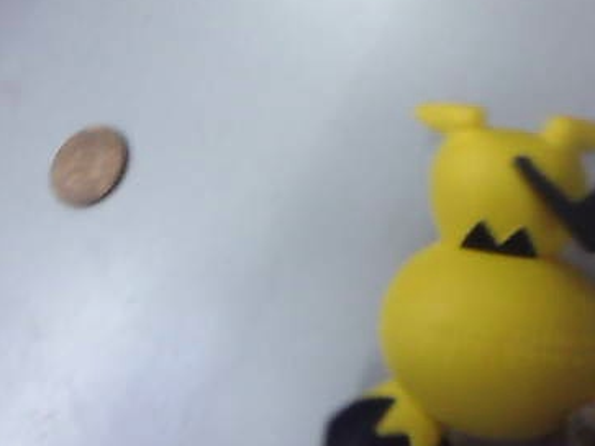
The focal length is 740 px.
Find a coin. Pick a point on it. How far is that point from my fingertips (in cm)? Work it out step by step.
Where the fingertips would meet: at (275, 433), depth ≈ 9.6 cm
Coin: at (90, 163), depth ≈ 17.6 cm
Forward = object depth - fingertip depth = 17.6 - 9.6 = 8.0 cm
Right of the fingertips ≈ -5.1 cm
Down from the fingertips ≈ -3.3 cm
Distance = sqrt(forward^2 + right^2 + down^2) = sqrt(8.0^2 + (-5.1)^2 + (-3.3)^2) = 10.0 cm
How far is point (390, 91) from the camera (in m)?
0.155
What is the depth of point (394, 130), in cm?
15.1
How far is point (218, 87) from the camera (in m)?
0.173
